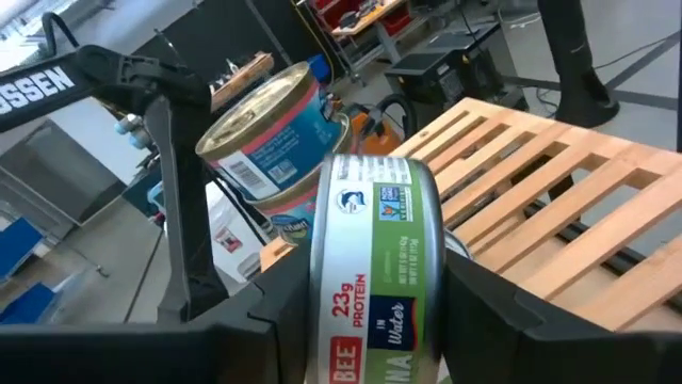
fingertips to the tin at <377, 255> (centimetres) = 3
